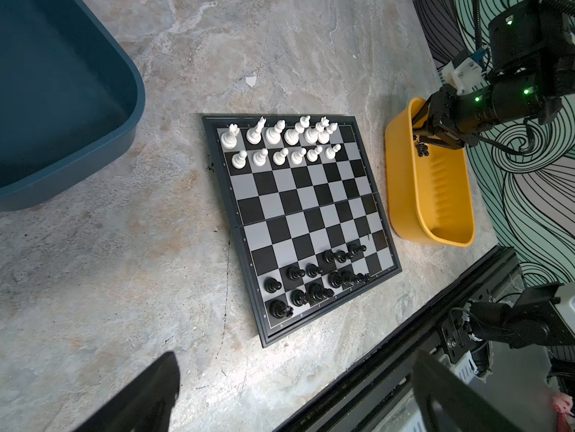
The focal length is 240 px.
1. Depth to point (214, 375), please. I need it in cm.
24.8cm
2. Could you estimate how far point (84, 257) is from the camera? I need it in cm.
22.3cm
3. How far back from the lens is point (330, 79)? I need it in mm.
430mm
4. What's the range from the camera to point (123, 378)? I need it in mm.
215mm
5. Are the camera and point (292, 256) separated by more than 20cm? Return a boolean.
true
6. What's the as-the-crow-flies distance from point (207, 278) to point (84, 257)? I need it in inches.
4.3in
